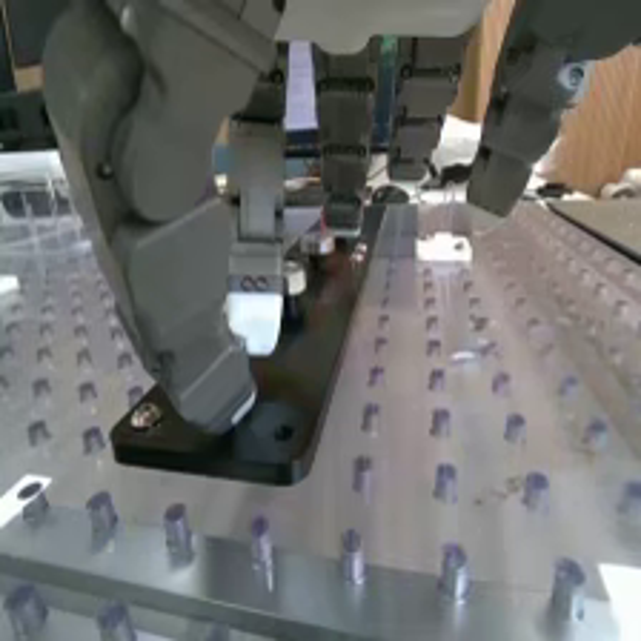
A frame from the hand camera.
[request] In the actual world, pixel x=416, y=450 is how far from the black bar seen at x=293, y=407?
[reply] 0.042m
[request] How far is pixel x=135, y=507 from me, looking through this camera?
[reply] 0.114m
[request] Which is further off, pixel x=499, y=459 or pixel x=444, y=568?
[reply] pixel x=499, y=459
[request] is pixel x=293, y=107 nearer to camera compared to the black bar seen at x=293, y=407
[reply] no
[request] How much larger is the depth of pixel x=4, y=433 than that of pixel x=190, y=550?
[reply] 0.046m
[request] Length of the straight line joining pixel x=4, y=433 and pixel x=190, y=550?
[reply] 0.099m
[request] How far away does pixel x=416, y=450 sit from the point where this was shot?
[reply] 0.127m
